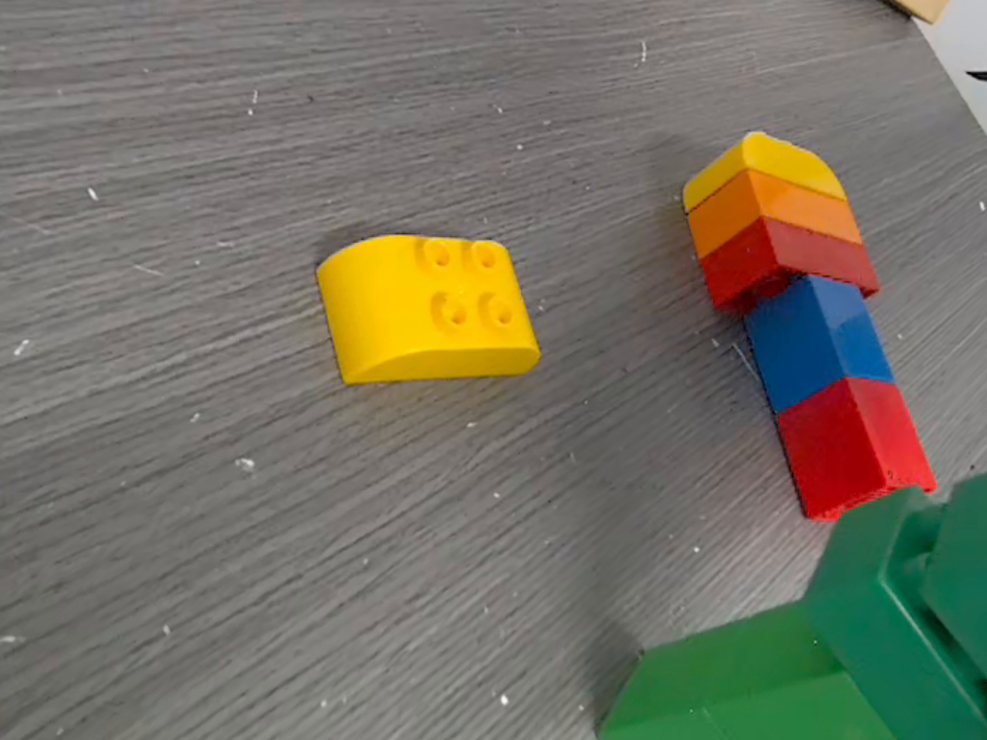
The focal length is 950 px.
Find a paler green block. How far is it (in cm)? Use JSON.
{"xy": [743, 732], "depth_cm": 20.9}
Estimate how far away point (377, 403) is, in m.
0.248
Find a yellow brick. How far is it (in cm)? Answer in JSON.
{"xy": [422, 297], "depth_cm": 24.5}
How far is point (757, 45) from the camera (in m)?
0.482
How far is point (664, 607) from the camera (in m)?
0.274
